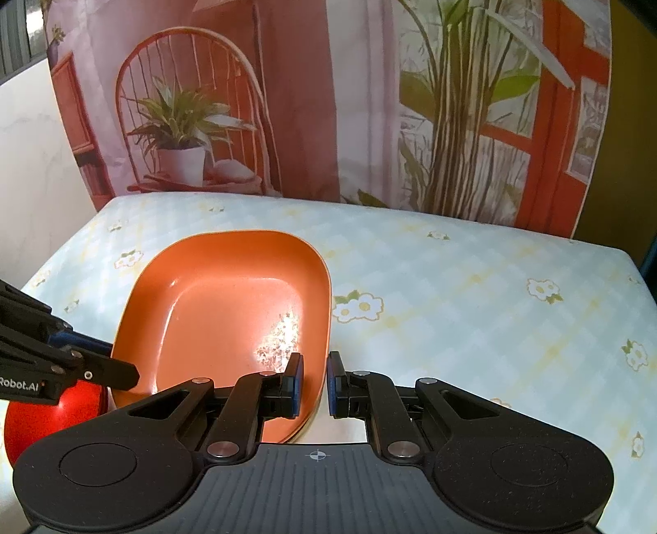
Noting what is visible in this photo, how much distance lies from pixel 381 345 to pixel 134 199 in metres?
0.534

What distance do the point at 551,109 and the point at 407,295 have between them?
31.1 cm

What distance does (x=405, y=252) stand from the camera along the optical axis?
12.34 inches

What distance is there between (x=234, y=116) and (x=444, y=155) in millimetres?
331

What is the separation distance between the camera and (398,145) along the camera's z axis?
381mm

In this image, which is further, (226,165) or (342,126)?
(226,165)

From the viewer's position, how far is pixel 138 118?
0.496 meters

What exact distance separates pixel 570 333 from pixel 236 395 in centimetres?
28.7

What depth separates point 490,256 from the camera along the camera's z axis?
298 mm

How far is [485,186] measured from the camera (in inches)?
14.10

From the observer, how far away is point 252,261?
193mm

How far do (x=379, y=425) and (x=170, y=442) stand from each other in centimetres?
4.6

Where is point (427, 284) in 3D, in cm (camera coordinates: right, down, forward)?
(10.5, -0.2, 27.5)

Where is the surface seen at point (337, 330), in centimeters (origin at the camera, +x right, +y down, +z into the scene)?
(1.8, 3.5, 24.6)

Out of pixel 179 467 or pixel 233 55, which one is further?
pixel 233 55

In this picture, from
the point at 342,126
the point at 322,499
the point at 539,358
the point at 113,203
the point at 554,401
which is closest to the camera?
the point at 322,499

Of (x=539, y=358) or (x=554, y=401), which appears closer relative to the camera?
(x=554, y=401)

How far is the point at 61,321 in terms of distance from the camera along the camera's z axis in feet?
0.487

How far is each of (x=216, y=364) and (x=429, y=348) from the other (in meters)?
0.155

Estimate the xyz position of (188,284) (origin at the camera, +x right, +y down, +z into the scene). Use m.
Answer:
(-0.086, -0.002, 0.197)

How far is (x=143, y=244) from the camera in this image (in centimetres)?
37.5

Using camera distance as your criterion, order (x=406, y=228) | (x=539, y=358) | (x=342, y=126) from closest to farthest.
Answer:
(x=539, y=358) < (x=406, y=228) < (x=342, y=126)

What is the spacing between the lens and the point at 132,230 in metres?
0.409
